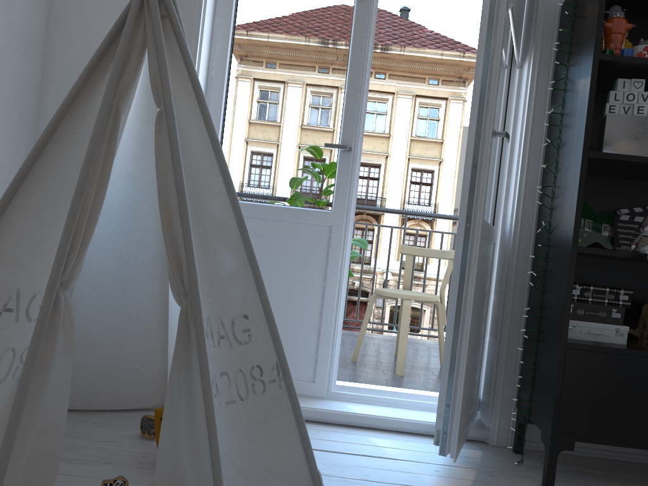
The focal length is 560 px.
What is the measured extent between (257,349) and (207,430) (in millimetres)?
311

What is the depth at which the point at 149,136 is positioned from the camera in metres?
1.67

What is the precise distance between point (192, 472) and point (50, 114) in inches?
63.9

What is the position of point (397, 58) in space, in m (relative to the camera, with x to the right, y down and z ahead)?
(3.16, -8.10, 24.05)

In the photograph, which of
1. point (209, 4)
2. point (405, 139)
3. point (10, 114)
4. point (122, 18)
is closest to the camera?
point (122, 18)

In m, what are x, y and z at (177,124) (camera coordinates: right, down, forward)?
(-0.39, -0.33, 1.48)

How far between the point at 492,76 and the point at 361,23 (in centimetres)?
77

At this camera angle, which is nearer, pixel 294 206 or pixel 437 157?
pixel 294 206

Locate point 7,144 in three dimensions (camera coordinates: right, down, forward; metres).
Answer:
(-1.15, -0.38, 2.04)

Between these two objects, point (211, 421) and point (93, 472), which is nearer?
point (211, 421)

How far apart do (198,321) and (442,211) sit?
939 inches

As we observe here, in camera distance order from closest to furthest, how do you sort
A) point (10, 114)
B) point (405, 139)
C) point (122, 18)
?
1. point (122, 18)
2. point (10, 114)
3. point (405, 139)

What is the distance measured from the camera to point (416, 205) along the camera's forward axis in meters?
24.5

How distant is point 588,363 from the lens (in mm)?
1758

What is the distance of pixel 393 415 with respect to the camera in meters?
2.18

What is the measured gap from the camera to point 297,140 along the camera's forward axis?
2.32m

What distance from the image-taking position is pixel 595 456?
83.5 inches

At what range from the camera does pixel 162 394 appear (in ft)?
6.88

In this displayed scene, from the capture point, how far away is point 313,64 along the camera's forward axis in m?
2.32

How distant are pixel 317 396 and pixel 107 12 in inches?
68.6

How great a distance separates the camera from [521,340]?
6.96 ft

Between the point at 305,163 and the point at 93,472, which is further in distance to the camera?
the point at 305,163

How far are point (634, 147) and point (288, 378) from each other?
1.31 meters
